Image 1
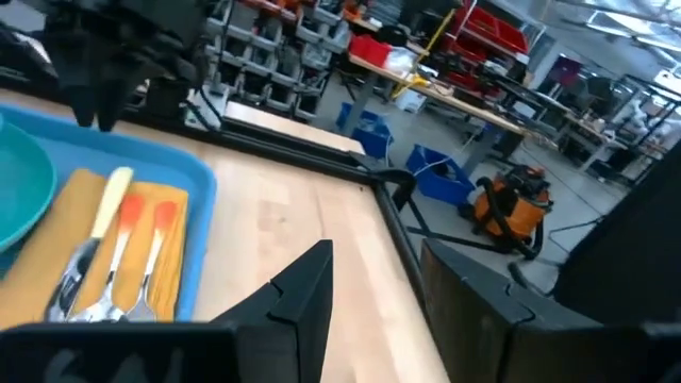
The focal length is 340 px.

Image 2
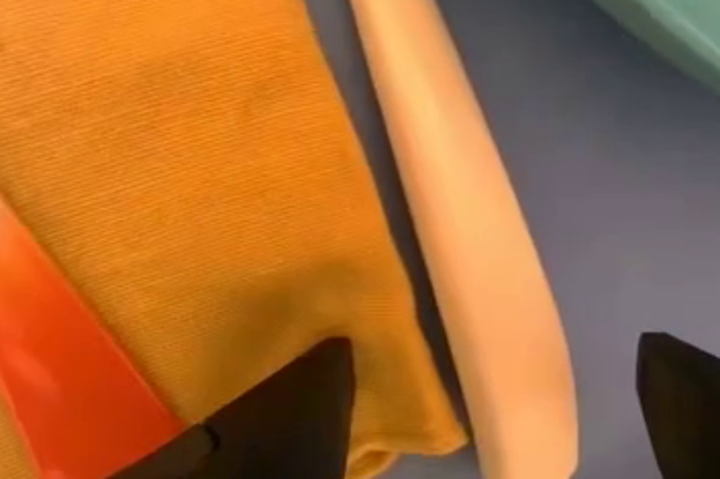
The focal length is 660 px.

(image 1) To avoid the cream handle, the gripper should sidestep right.
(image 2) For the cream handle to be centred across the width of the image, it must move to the left.
